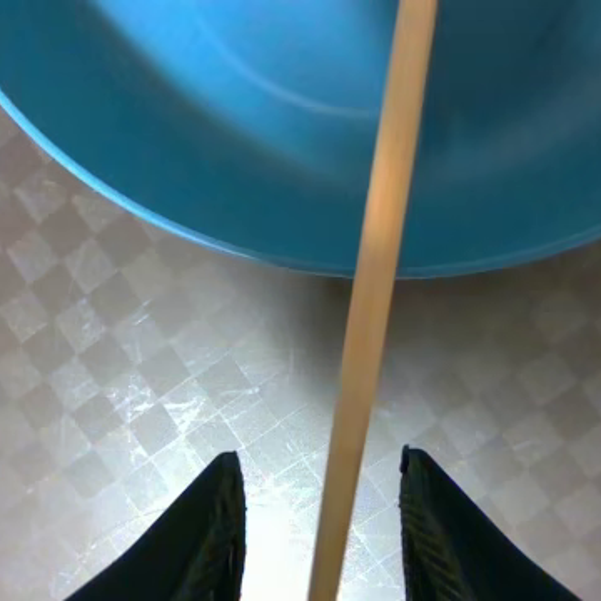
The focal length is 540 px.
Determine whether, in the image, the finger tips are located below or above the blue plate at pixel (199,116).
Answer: below
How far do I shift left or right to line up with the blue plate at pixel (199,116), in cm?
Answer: left 3.0 centimetres
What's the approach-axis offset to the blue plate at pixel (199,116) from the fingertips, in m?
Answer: 0.079 metres
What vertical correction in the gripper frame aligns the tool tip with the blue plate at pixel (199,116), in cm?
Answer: up 5.5 centimetres
